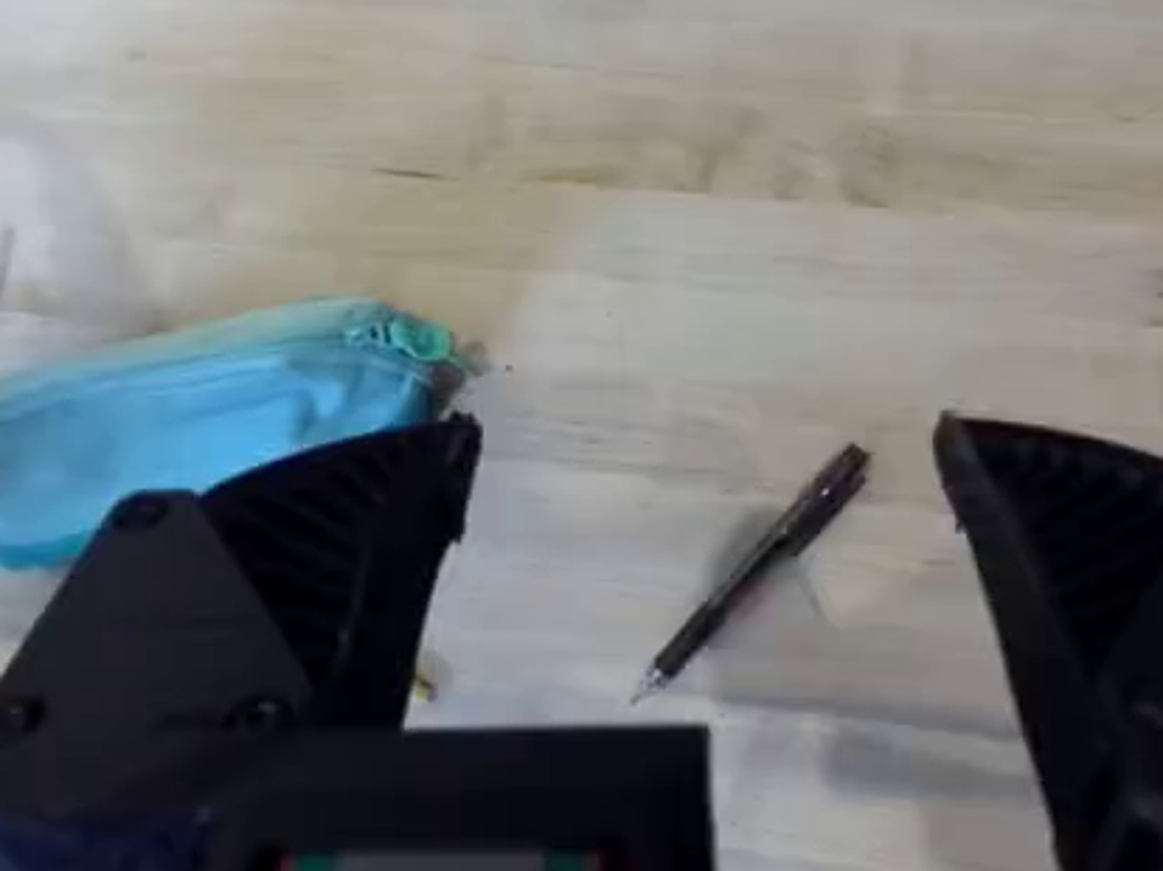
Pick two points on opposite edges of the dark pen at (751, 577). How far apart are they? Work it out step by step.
True span ~ 14.0 cm
Edge pixels: (649, 693), (864, 452)
Span in the image = sqrt((864 - 649)**2 + (693 - 452)**2) = 323 px
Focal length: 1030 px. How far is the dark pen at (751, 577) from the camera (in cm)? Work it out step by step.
Distance = focal length * true span / span in the image = 1030 * 14.0 / 323 = 44.6 cm
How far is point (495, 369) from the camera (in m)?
0.487
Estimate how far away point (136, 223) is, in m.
0.531
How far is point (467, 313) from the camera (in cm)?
49.6
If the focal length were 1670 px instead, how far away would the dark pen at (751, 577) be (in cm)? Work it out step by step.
Distance = focal length * true span / span in the image = 1670 * 14.0 / 323 = 72.4 cm
